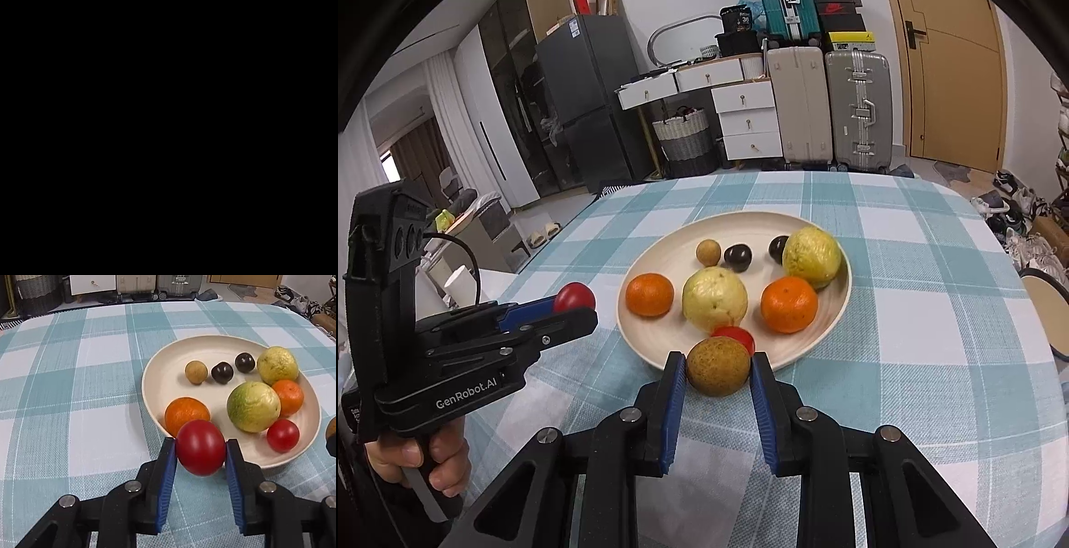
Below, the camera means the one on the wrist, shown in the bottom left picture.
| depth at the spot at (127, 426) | 254 mm |
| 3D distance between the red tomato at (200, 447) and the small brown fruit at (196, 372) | 175 mm |
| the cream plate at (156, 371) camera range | 288 mm |
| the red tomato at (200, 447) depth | 124 mm |
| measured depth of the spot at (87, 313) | 447 mm |
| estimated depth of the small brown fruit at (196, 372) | 283 mm |
